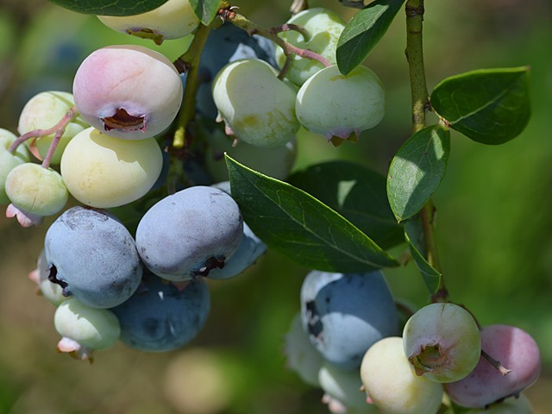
From the camera, how far is the blueberry at [190, 233]? Roughly is fine.
~161 mm
If you measured straight from the pale white blueberry at [109, 168] to the green leaf at [302, 224] with a ruler, what would you get? Roughly is fine.
~33 mm
Compute the depth of the green leaf at [302, 224] in camera coordinates. Roughly is fine.
~179 mm
Depth reading at the unripe green blueberry at [128, 91]? Roughly is fine.
~158 mm
the camera and the pale white blueberry at [109, 168] more than 84 mm apart?
yes
How do the spot at pixel [137, 90] and the spot at pixel [385, 328] compare, which is closer to the camera?
the spot at pixel [137, 90]
Under 99 mm from the camera, the spot at pixel [285, 225]?
no
What's the depth to the spot at pixel [260, 129]? Roughly is fine.
~169 mm
